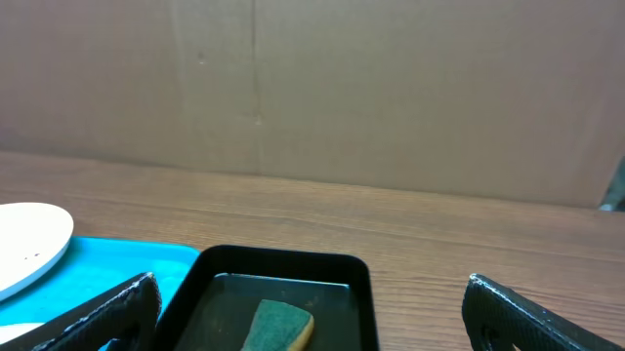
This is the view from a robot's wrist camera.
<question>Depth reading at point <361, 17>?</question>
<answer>50.7 centimeters</answer>
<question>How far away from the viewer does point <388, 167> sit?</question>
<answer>60.6 centimeters</answer>
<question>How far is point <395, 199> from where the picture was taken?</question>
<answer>59.1 centimeters</answer>
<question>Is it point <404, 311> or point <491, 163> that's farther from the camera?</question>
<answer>point <491, 163></answer>
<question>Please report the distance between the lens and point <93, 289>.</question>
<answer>34.3 centimeters</answer>
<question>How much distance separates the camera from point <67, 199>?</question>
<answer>52.4 centimeters</answer>
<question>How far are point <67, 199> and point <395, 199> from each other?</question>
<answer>56.7 centimeters</answer>
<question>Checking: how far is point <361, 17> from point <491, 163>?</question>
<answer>34.5 centimeters</answer>
